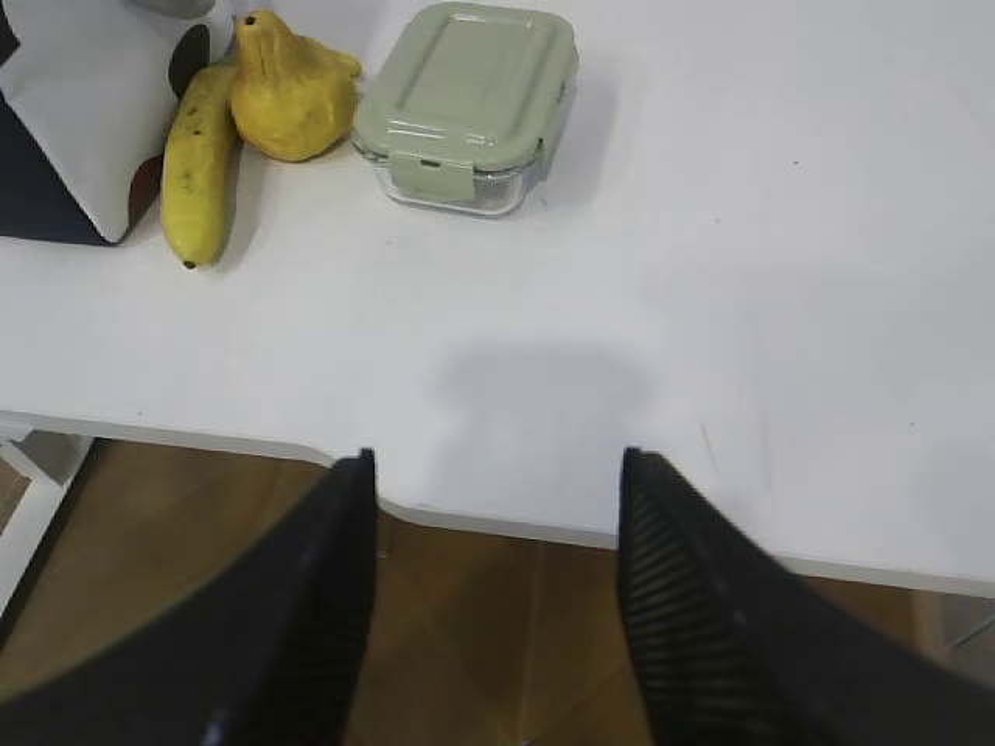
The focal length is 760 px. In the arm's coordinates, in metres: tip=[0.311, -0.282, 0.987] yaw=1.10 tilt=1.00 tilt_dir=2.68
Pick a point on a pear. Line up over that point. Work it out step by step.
Pear: at (291, 106)
Spot straight below the gripper: (498, 702)
Gap right in the picture: about -0.113 m
Gap up in the picture: about 0.310 m
Picture right, in the arm's axes = (cos(yaw), sin(yaw)) = (cos(1.10), sin(1.10)) = (0.454, 0.891)
Picture up, in the arm's axes = (-sin(yaw), cos(yaw)) = (-0.891, 0.454)
Move = gap right * picture right + gap up * picture up = -0.113 * (0.454, 0.891) + 0.310 * (-0.891, 0.454) = (-0.328, 0.040) m
Goal = tip + move = (0.311, -0.282) + (-0.328, 0.040) = (-0.017, -0.242) m
Length of the move = sqrt((-0.328)^2 + 0.040^2) = 0.330 m
Lined up to begin with (within 0.02 m)? 0.330 >= 0.02, so no
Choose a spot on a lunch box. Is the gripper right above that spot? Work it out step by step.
Lunch box: at (468, 101)
Spot straight below the gripper: (498, 702)
Gap right in the picture: about -0.011 m
Gap up in the picture: about 0.287 m
Picture right, in the arm's axes = (cos(yaw), sin(yaw)) = (cos(1.10), sin(1.10)) = (0.454, 0.891)
Picture up, in the arm's axes = (-sin(yaw), cos(yaw)) = (-0.891, 0.454)
Move = gap right * picture right + gap up * picture up = -0.011 * (0.454, 0.891) + 0.287 * (-0.891, 0.454) = (-0.261, 0.120) m
Goal = tip + move = (0.311, -0.282) + (-0.261, 0.120) = (0.050, -0.162) m
Length of the move = sqrt((-0.261)^2 + 0.120^2) = 0.287 m
Lined up (within 0.02 m)? 0.287 >= 0.02, so no
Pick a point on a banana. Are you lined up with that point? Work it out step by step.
Banana: at (199, 177)
Spot straight below the gripper: (498, 702)
Gap right in the picture: about -0.159 m
Gap up in the picture: about 0.264 m
Picture right, in the arm's axes = (cos(yaw), sin(yaw)) = (cos(1.10), sin(1.10)) = (0.454, 0.891)
Picture up, in the arm's axes = (-sin(yaw), cos(yaw)) = (-0.891, 0.454)
Move = gap right * picture right + gap up * picture up = -0.159 * (0.454, 0.891) + 0.264 * (-0.891, 0.454) = (-0.307, -0.022) m
Goal = tip + move = (0.311, -0.282) + (-0.307, -0.022) = (0.004, -0.304) m
Length of the move = sqrt((-0.307)^2 + (-0.022)^2) = 0.308 m
Lined up (within 0.02 m)? 0.308 >= 0.02, so no
